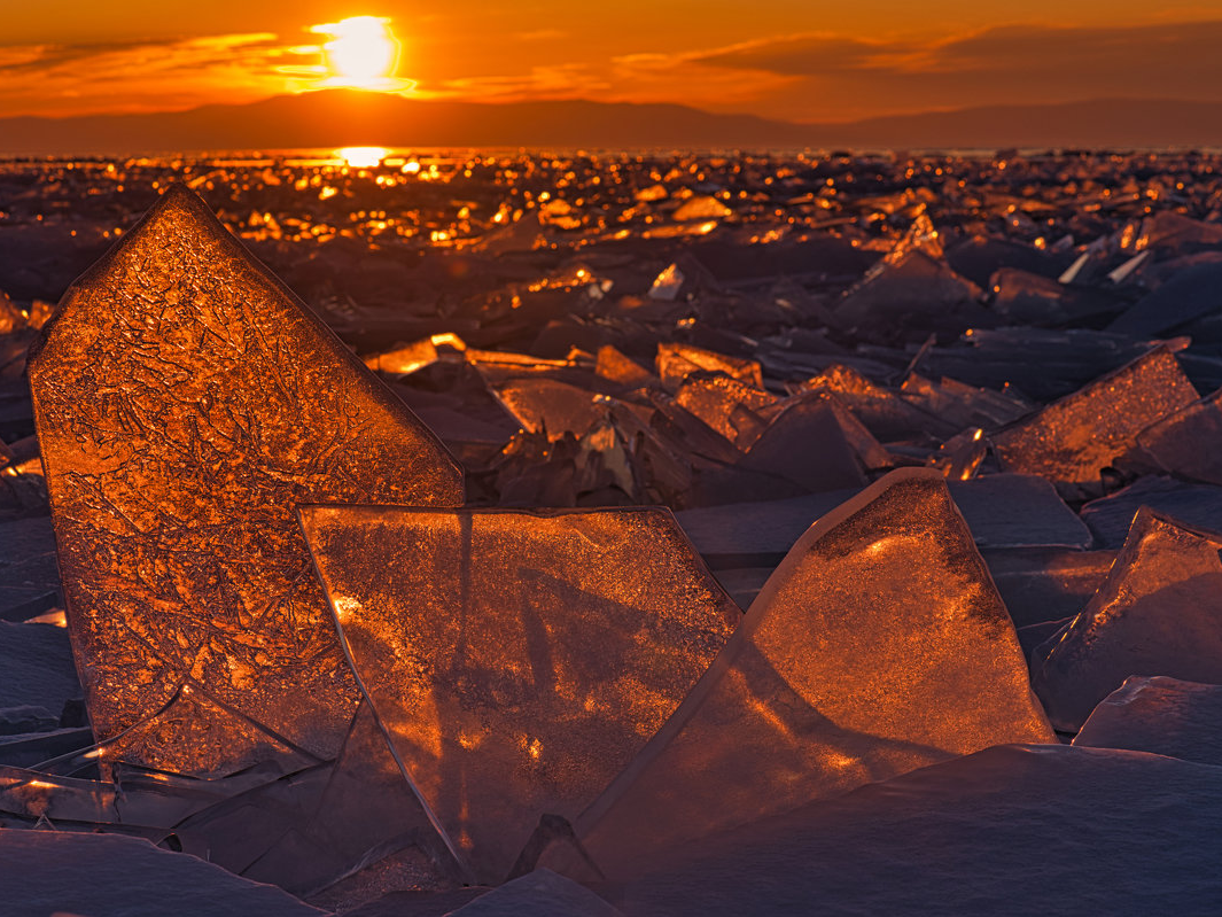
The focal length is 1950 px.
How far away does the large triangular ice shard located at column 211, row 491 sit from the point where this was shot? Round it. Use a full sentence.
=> The large triangular ice shard located at column 211, row 491 has a depth from the camera of 200 cm.
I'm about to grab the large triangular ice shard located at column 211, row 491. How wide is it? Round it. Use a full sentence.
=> The width across the large triangular ice shard located at column 211, row 491 works out to 42 cm.
